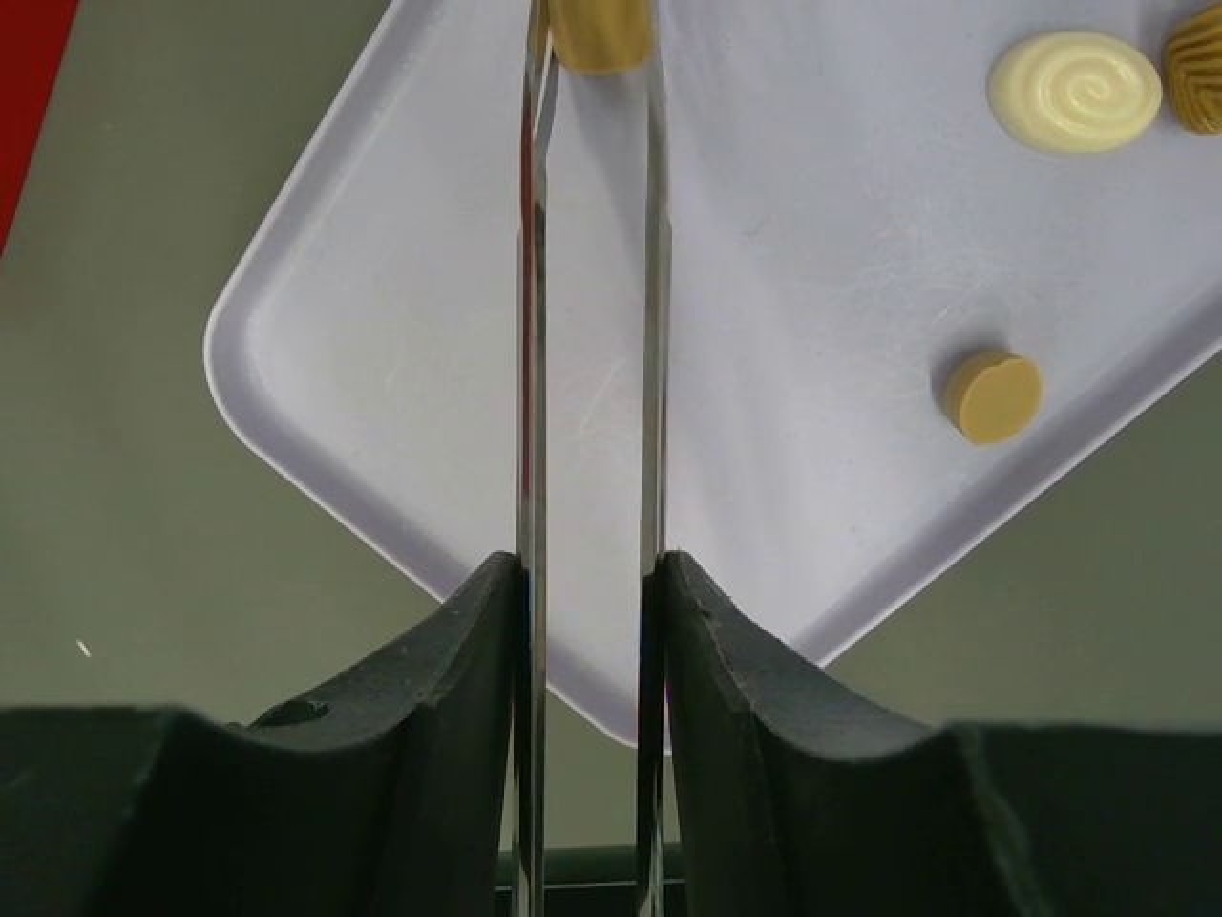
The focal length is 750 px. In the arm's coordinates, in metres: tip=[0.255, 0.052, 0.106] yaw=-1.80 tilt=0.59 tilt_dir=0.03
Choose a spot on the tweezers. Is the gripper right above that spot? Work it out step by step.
Tweezers: pixel (529, 287)
Spot straight below the gripper: (645, 444)
Gap right in the picture ≈ -0.036 m
Gap up in the picture ≈ 0.048 m
Picture right, in the arm's axes = (cos(yaw), sin(yaw)) = (cos(-1.80), sin(-1.80)) = (-0.227, -0.974)
Picture up, in the arm's axes = (-sin(yaw), cos(yaw)) = (0.974, -0.227)
Move = gap right · picture right + gap up · picture up = -0.036 · (-0.227, -0.974) + 0.048 · (0.974, -0.227) = (0.055, 0.024) m
Target = tip + move = (0.255, 0.052) + (0.055, 0.024) = (0.310, 0.076) m
Distance to move = √(0.055² + 0.024²) = 0.060 m
Lined up (within 0.02 m)? 0.060 ≥ 0.02, so no
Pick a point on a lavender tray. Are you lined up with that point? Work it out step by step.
Lavender tray: pixel (384, 344)
Spot straight below the gripper: (645, 444)
Gap right in the picture ≈ -0.085 m
Gap up in the picture ≈ 0.029 m
Picture right, in the arm's axes = (cos(yaw), sin(yaw)) = (cos(-1.80), sin(-1.80)) = (-0.227, -0.974)
Picture up, in the arm's axes = (-sin(yaw), cos(yaw)) = (0.974, -0.227)
Move = gap right · picture right + gap up · picture up = -0.085 · (-0.227, -0.974) + 0.029 · (0.974, -0.227) = (0.048, 0.076) m
Target = tip + move = (0.255, 0.052) + (0.048, 0.076) = (0.303, 0.128) m
Distance to move = √(0.048² + 0.076²) = 0.090 m
Lined up (within 0.02 m)? 0.090 ≥ 0.02, so no
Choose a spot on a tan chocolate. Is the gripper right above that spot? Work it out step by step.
Tan chocolate: pixel (596, 29)
Spot straight below the gripper: (645, 444)
Gap right in the picture ≈ -0.011 m
Gap up in the picture ≈ 0.110 m
Picture right, in the arm's axes = (cos(yaw), sin(yaw)) = (cos(-1.80), sin(-1.80)) = (-0.227, -0.974)
Picture up, in the arm's axes = (-sin(yaw), cos(yaw)) = (0.974, -0.227)
Move = gap right · picture right + gap up · picture up = -0.011 · (-0.227, -0.974) + 0.110 · (0.974, -0.227) = (0.110, -0.014) m
Target = tip + move = (0.255, 0.052) + (0.110, -0.014) = (0.365, 0.038) m
Distance to move = √(0.110² + (-0.014)²) = 0.111 m
Lined up (within 0.02 m)? 0.111 ≥ 0.02, so no
